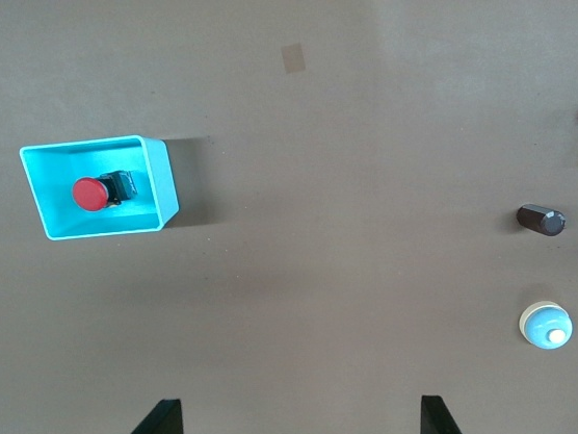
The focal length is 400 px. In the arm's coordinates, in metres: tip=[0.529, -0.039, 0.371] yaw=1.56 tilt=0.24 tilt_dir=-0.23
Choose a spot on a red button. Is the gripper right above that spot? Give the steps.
Red button: at (89, 193)
Where the gripper would land: (336, 210)
Error right in the image ≈ -0.273 m
Error up in the image ≈ 0.039 m
Image right, in the arm's axes = (cos(yaw), sin(yaw)) = (cos(1.56), sin(1.56)) = (0.011, 1.000)
Image up, in the arm's axes = (-sin(yaw), cos(yaw)) = (-1.000, 0.011)
Move = error right × image right + error up × image up = -0.273 × (0.011, 1.000) + 0.039 × (-1.000, 0.011) = (-0.042, -0.273) m
Target = tip + move = (0.529, -0.039) + (-0.042, -0.273) = (0.487, -0.312) m
Distance to move = √((-0.042)² + (-0.273)²) = 0.276 m
Lined up (within 0.02 m)? 0.276 ≥ 0.02, so no
